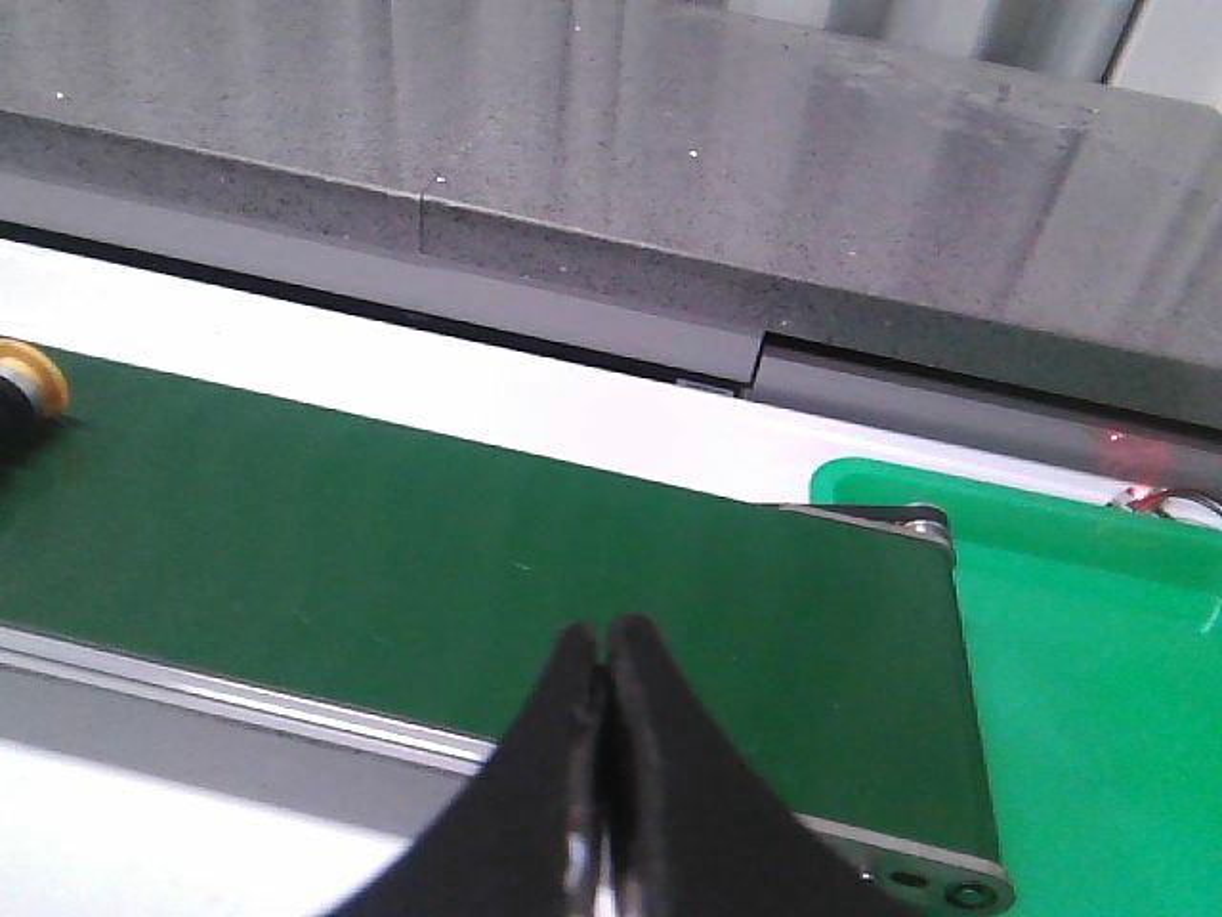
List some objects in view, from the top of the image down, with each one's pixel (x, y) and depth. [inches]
- dark green board: [237, 533], 14.3 in
- green tray: [1095, 633], 19.0 in

